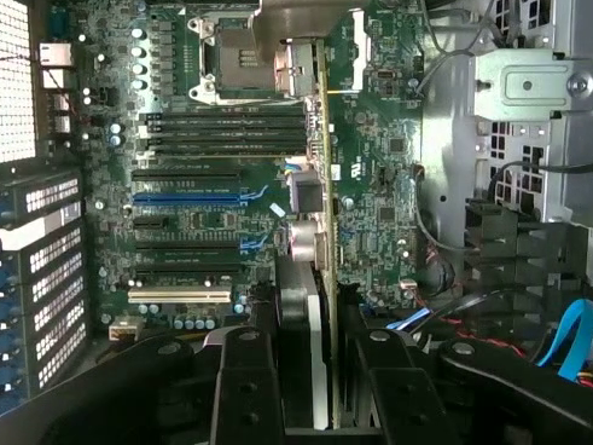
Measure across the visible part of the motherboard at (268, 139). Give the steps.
True size ≈ 28.7 cm
Endpoints: (74, 139), (419, 139)
Size in pixels = 419 − 74 = 345 px
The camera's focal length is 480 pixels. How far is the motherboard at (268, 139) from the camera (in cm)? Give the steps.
Depth = focal length × true size / size in pixels = 480 × 28.7 / 345 = 39.9 cm
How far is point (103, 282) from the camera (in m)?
0.406
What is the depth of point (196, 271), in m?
0.403
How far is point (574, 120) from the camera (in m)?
0.320
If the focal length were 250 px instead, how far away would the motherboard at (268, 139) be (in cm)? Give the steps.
Depth = focal length × true size / size in pixels = 250 × 28.7 / 345 = 20.8 cm
